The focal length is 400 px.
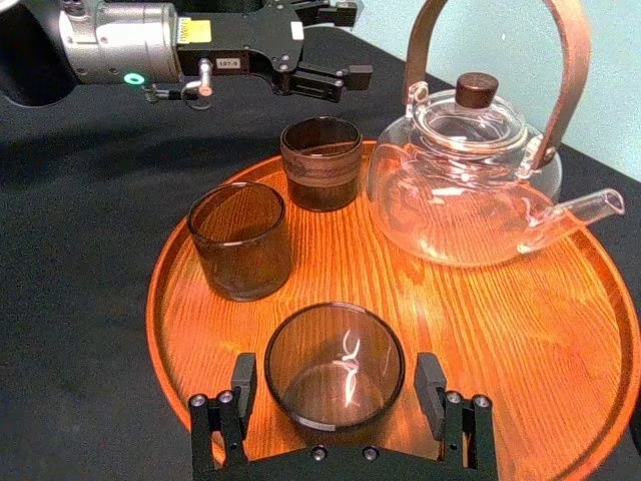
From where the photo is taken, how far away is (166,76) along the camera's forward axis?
12.27 inches

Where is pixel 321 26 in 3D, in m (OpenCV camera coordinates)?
(-0.004, -0.447, 0.796)

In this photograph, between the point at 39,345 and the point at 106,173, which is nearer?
the point at 39,345

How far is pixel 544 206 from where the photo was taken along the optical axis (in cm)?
26.1

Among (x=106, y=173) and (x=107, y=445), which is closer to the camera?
(x=107, y=445)

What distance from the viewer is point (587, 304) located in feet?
0.892

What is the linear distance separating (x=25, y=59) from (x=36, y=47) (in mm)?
12

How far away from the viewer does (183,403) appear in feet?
0.734

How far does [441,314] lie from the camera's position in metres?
0.272

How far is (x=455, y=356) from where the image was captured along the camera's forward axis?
0.248 metres

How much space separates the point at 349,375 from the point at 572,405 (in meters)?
0.131

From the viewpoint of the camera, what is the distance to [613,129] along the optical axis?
1.283 feet

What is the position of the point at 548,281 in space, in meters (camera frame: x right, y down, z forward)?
(0.166, 0.025, 0.288)

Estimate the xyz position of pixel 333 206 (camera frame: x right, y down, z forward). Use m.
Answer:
(0.009, -0.036, 0.356)

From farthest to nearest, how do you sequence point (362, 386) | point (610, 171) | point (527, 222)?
point (610, 171)
point (527, 222)
point (362, 386)

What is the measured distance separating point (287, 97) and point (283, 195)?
23.3cm

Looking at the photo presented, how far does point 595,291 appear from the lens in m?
0.279

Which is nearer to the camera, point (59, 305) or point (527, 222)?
point (527, 222)

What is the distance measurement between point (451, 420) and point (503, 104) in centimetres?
22.4

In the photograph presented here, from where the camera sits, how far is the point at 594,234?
0.323 metres

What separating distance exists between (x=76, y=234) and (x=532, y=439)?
0.383 metres

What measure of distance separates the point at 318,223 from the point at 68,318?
0.206 meters

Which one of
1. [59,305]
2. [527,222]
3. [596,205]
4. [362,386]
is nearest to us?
[362,386]
